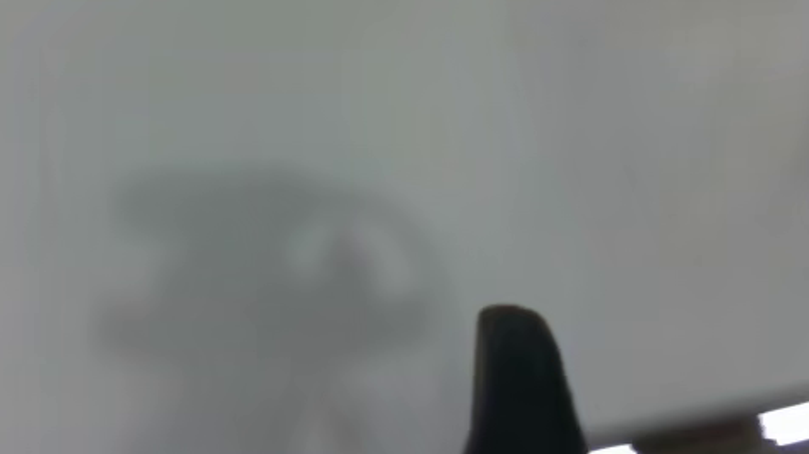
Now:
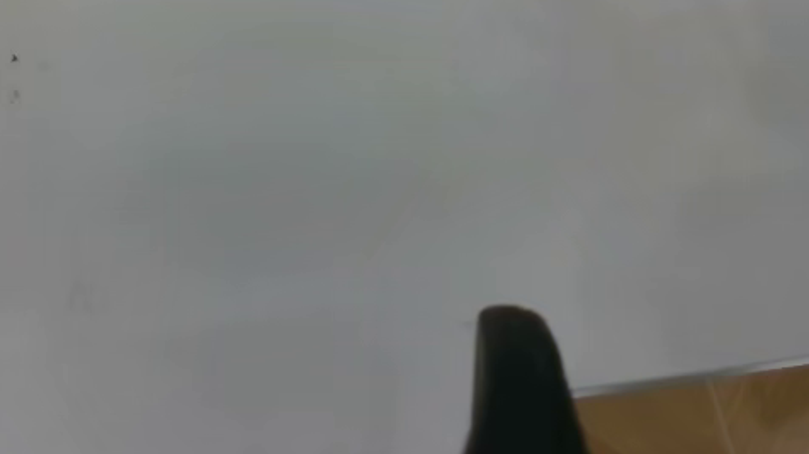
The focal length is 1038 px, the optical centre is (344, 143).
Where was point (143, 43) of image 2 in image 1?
[163, 158]
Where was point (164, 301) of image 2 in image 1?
[218, 410]
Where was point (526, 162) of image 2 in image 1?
[527, 253]
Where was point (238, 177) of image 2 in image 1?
[269, 289]
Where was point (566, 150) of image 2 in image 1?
[563, 238]
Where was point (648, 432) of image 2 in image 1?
hidden
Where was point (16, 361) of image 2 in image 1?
out of view
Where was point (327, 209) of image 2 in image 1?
[352, 313]
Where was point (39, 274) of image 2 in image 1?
[107, 395]
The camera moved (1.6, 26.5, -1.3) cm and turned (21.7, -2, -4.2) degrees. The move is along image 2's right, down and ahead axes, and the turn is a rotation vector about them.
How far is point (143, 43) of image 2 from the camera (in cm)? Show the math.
Same point in image 1: (163, 158)
Lens distortion: small
Without the rotation = (163, 158) rotated by (-21.7, 2, 4.2) degrees = (172, 558)
Disparity in y = 558 - 43 = 515 px
Pixels from centre = 558 - 143 = 415 px
Depth = (focal length * move down - pixels from centre * move ahead) / disparity = (1038 * 26.5 - 415 * (-1.3)) / 515 = (27507 - (-539.5)) / 515 = 28046.5 / 515 = 54.5 cm
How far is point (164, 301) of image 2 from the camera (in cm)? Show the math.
Same point in image 1: (218, 410)
Lens distortion: small
Without the rotation = (218, 410) rotated by (-21.7, 2, 4.2) degrees = (195, 886)
Disparity in y = 886 - 301 = 585 px
Pixels from centre = 886 - 143 = 743 px
Depth = (focal length * move down - pixels from centre * move ahead) / disparity = (1038 * 26.5 - 743 * (-1.3)) / 585 = (27507 - (-965.9)) / 585 = 28472.9 / 585 = 48.7 cm
